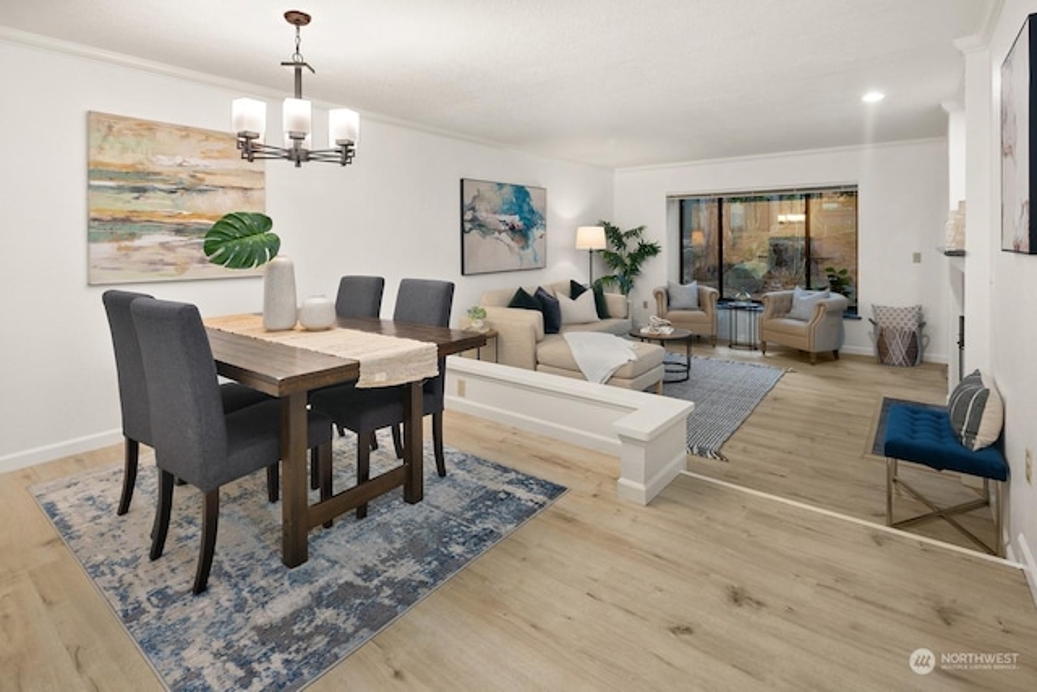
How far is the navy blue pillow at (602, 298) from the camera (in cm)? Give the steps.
Edges: (597, 280), (605, 319)
Physical size ≈ 43.7 cm
Size in the image = √((605 − 597)² + (319 − 280)²) = 40 px
Focal length ≈ 560 px
Distance = focal length × physical size ÷ size in the image = 560 × 43.7 ÷ 40 = 611.8 cm
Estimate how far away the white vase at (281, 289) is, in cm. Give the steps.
Edges: (279, 256), (279, 331)
Physical size ≈ 35.9 cm
Size in the image = 331 − 256 = 75 px
Distance = focal length × physical size ÷ size in the image = 560 × 35.9 ÷ 75 = 268.1 cm
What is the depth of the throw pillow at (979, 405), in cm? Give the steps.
Edges: (978, 368), (977, 450)
Physical size ≈ 35.9 cm
Size in the image = √((978 − 977)² + (450 − 368)²) = 82 px
Distance = focal length × physical size ÷ size in the image = 560 × 35.9 ÷ 82 = 245.2 cm
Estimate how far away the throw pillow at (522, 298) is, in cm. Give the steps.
Edges: (508, 304), (541, 307)
Physical size ≈ 32.1 cm
Size in the image = √((541 − 508)² + (307 − 304)²) = 33 px
Distance = focal length × physical size ÷ size in the image = 560 × 32.1 ÷ 33 = 544.7 cm
